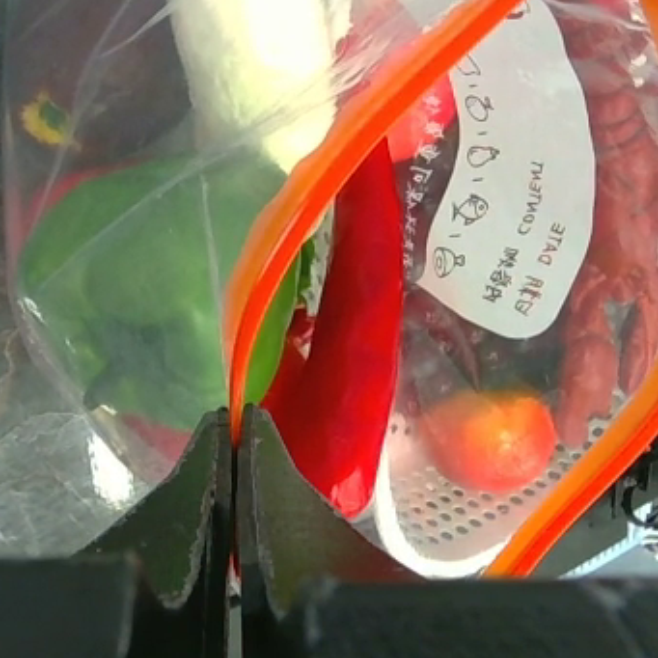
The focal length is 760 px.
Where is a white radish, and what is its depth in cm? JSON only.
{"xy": [244, 20], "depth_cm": 23.2}
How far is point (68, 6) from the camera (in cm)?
31.2
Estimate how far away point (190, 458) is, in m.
0.12
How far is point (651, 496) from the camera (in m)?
0.66
